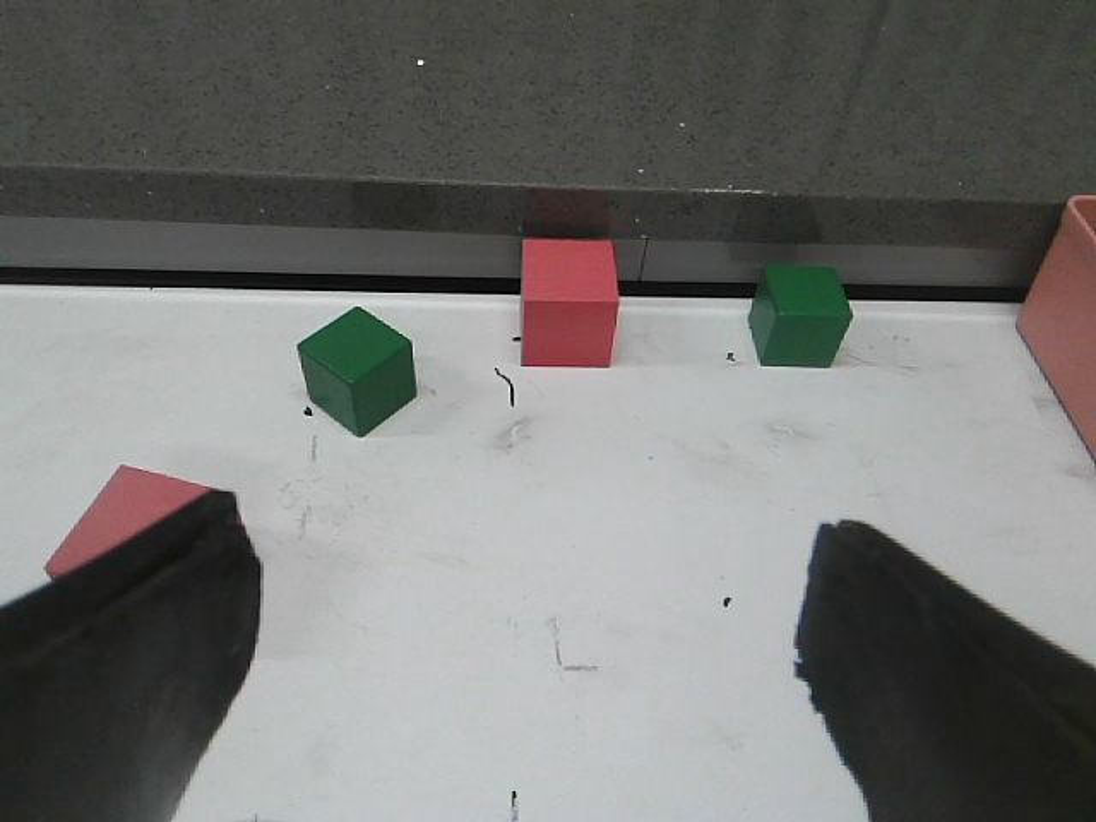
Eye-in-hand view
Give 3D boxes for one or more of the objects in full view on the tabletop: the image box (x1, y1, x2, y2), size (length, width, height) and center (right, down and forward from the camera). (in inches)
- green cube: [298, 308, 416, 437], [2.0, 2.0, 1.9], [-4.5, -0.7, 19.9] in
- red cube: [522, 238, 620, 366], [2.3, 2.2, 2.4], [0.5, -2.6, 21.5] in

